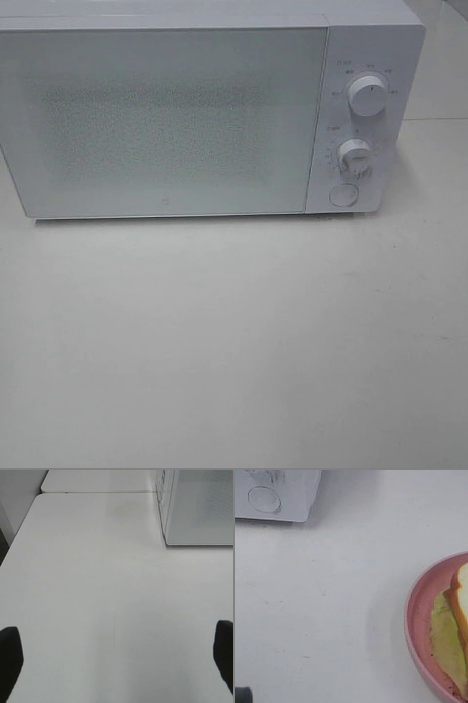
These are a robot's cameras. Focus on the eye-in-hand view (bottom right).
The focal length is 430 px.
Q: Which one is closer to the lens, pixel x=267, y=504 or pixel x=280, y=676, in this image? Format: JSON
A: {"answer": "pixel x=280, y=676"}
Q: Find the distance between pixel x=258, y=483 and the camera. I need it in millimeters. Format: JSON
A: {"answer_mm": 491}
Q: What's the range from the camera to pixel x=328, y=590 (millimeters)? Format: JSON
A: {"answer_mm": 475}
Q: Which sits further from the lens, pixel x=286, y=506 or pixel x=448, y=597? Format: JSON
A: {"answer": "pixel x=286, y=506"}
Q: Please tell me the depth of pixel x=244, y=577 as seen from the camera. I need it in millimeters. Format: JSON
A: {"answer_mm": 489}
